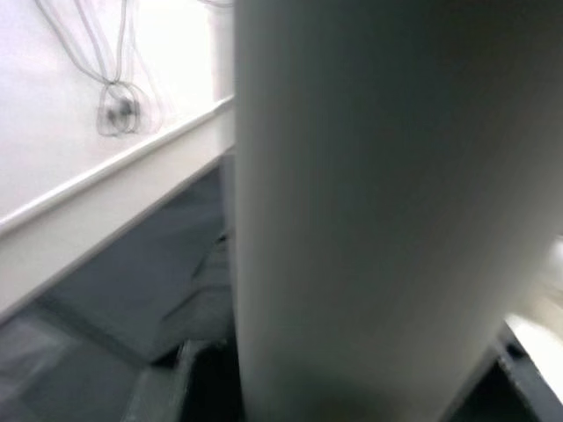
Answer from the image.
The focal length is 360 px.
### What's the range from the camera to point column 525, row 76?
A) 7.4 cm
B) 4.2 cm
B)

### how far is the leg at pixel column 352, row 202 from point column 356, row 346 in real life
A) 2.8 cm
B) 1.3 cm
A)

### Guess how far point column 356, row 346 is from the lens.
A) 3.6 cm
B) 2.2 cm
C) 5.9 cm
C)

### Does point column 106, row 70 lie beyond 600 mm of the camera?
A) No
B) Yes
B)

